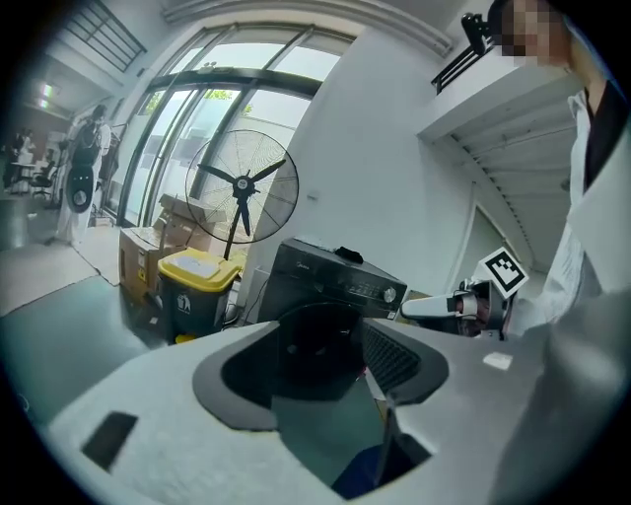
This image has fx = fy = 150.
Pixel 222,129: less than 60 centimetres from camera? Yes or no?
no
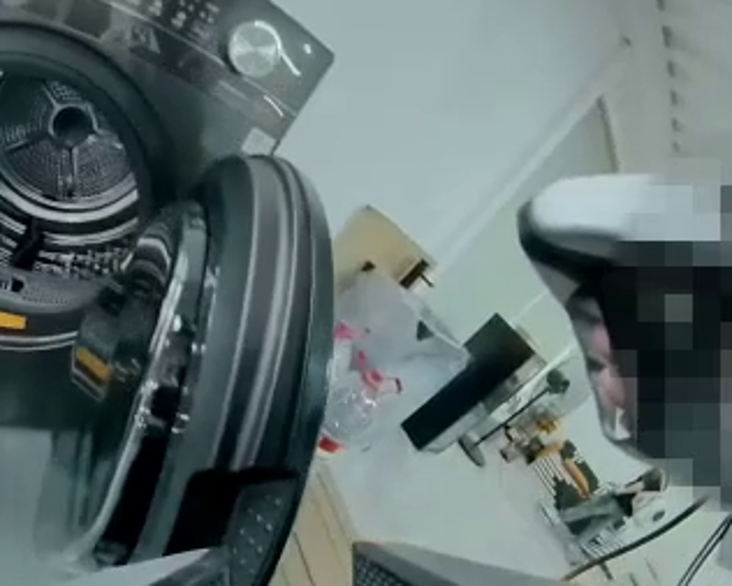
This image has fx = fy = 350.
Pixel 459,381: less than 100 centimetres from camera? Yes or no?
no
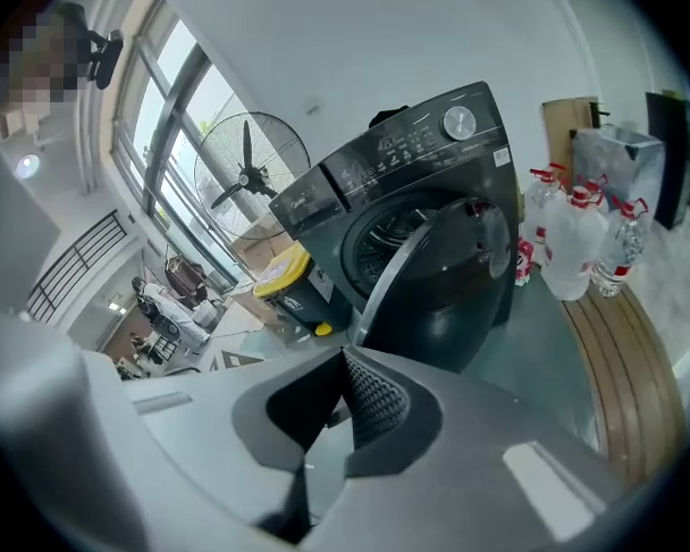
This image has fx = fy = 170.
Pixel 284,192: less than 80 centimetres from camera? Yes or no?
yes
